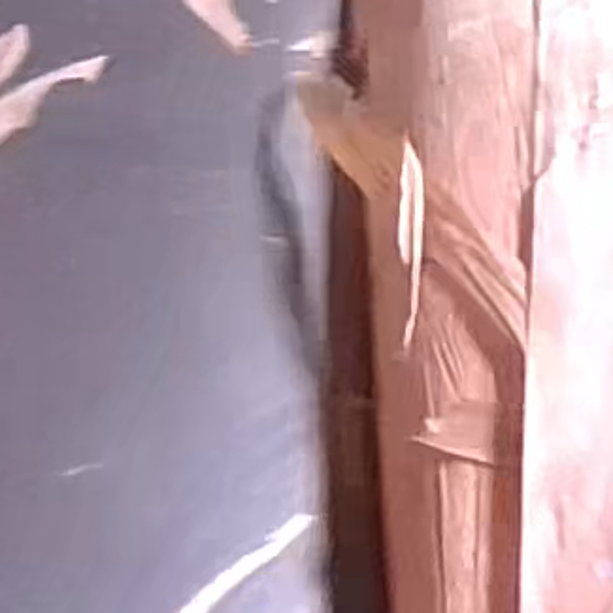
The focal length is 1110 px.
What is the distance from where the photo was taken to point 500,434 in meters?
0.837

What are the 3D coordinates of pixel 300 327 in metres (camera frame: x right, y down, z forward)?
(-0.006, 0.021, 1.175)

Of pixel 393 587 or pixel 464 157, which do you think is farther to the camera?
pixel 464 157

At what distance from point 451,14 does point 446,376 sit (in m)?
0.639

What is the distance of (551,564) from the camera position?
731 millimetres

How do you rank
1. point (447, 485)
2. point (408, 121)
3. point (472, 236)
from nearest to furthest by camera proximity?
point (447, 485) → point (472, 236) → point (408, 121)

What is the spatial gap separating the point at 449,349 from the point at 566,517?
0.726 ft

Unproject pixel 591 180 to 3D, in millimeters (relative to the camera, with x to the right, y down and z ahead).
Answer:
(260, -115, 1005)

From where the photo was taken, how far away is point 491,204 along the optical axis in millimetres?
1046

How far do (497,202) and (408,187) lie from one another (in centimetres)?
11.4

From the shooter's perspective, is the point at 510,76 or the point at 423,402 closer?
the point at 423,402

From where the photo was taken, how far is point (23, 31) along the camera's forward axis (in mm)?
1812

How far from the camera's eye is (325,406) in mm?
1073

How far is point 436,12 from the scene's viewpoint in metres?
1.414

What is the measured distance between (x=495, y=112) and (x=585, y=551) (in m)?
0.573

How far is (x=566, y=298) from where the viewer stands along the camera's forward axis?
2.961ft

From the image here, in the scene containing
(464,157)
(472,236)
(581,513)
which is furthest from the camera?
(464,157)

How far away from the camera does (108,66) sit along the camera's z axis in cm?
168.4

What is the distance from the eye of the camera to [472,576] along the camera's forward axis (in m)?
0.764

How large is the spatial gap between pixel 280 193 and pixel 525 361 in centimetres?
55.8

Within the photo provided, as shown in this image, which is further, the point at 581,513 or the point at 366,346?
the point at 366,346

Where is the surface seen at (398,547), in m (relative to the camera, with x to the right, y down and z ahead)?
(0.073, 0.188, 0.884)

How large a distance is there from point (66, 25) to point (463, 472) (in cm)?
144.7
